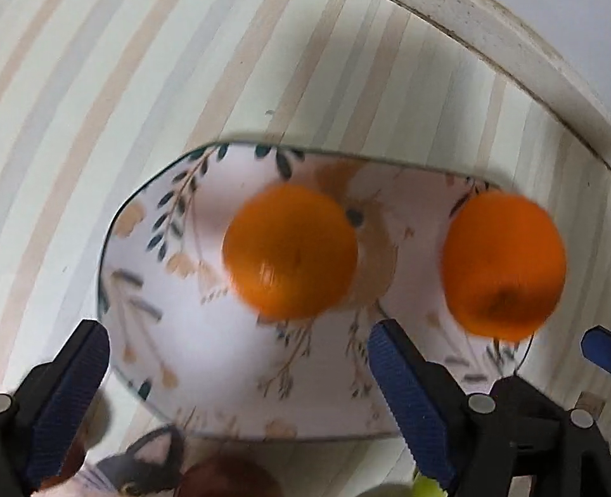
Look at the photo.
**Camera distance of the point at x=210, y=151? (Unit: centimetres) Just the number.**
18.5

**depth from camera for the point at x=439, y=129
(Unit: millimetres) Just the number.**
248

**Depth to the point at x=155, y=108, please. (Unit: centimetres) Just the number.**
20.4

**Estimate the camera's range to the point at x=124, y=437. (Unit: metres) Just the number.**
0.205

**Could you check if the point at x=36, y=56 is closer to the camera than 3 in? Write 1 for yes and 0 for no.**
0

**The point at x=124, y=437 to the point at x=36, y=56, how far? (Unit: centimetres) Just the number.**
25.3

